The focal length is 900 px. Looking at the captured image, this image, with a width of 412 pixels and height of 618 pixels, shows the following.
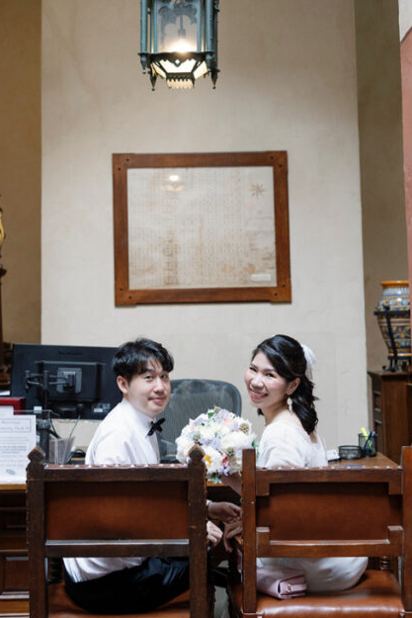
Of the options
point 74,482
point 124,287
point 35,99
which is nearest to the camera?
point 74,482

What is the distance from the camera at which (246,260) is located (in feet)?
19.3

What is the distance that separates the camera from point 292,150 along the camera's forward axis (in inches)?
234

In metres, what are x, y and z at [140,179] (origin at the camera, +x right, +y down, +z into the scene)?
(-0.43, -0.85, 5.89)

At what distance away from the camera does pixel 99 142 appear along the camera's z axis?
233 inches

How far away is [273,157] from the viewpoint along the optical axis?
5.92 meters

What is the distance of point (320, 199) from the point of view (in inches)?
234

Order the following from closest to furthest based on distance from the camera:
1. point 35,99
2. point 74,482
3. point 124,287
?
point 74,482
point 124,287
point 35,99

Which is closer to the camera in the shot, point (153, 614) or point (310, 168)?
point (153, 614)

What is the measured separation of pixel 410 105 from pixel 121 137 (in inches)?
96.7

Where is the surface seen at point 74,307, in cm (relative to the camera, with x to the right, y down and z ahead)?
(-86, -1, 588)

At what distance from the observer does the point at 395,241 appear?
9.70 metres

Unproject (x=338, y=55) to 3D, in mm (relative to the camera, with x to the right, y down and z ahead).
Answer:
(896, -1710, 5992)

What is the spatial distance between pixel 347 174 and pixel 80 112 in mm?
1826

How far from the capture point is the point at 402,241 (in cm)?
965

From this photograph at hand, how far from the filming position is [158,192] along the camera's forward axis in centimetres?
589

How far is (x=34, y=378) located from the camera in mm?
3977

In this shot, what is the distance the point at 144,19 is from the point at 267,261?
87.7 inches

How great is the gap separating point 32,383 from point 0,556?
28.4 inches

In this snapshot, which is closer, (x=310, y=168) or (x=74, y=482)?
(x=74, y=482)

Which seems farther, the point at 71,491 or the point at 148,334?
the point at 148,334

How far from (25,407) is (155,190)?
2.29m

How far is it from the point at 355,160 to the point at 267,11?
1.17 m
